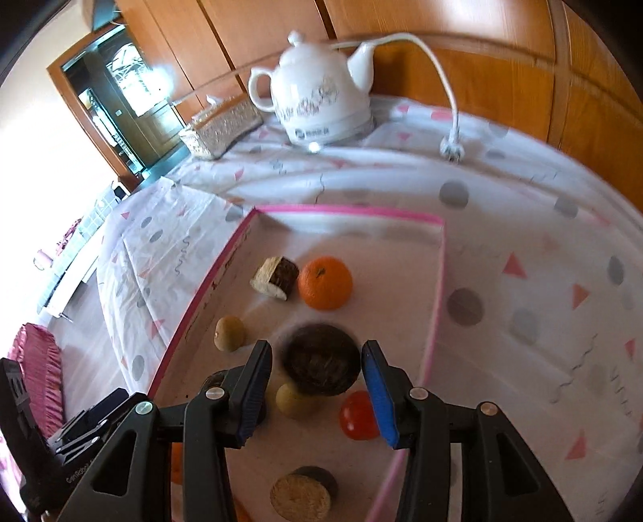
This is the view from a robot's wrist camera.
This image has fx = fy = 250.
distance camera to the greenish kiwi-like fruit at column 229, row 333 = 179 mm
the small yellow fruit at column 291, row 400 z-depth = 137 mm
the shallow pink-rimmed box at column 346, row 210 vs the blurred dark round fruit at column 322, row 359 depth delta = 111 mm
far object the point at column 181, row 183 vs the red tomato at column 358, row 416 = The point at column 181, row 183
